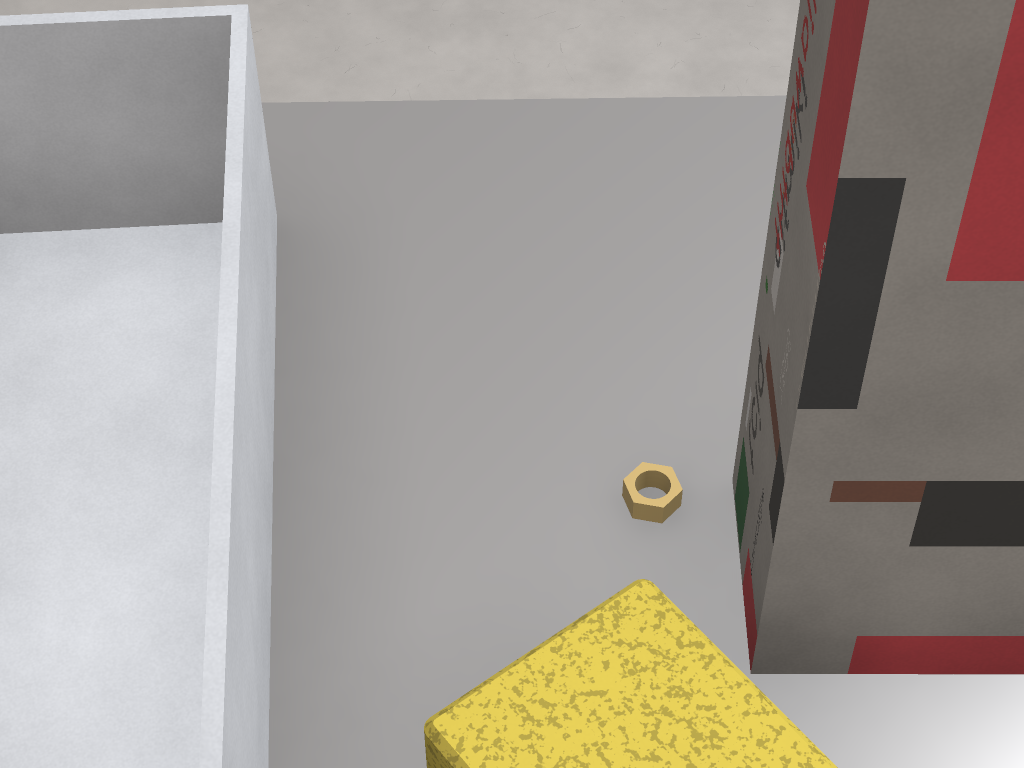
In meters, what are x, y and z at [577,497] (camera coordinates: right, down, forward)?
(0.016, 0.028, 0.464)

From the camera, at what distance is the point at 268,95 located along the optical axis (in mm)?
1730

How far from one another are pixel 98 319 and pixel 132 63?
0.069 m

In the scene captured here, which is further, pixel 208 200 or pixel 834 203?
pixel 208 200

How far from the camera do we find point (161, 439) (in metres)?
0.473

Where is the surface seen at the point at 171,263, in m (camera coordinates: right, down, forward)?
(-0.094, -0.033, 0.513)

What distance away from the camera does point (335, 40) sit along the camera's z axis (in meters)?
1.782

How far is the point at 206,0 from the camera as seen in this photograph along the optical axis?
182.2 cm

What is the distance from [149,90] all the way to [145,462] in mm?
98

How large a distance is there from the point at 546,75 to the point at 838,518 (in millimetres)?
1400

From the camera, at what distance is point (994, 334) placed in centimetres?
34.2

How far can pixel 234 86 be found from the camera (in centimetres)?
45.2

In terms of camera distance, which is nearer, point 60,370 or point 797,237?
point 797,237

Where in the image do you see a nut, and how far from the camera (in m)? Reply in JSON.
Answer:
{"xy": [656, 480], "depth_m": 0.464}

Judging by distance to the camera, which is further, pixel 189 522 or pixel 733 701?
pixel 189 522

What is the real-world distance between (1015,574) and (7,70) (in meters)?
0.277

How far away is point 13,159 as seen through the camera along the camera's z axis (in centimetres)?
50.1

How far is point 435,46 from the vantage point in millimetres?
1775
